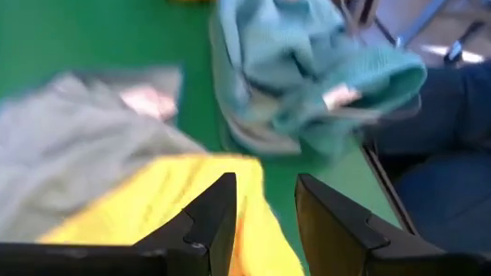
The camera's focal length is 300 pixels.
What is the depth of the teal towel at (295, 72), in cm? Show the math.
Physical size ~ 17.1 cm
Edges: (216, 8), (359, 125)
Size in pixels = sqrt((359 - 216)**2 + (125 - 8)**2) = 185 px
Distance from the camera = focal length * physical size / size in pixels = 300 * 17.1 / 185 = 27.7 cm
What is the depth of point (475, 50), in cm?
225.3
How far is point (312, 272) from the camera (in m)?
0.086
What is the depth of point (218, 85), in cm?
33.6
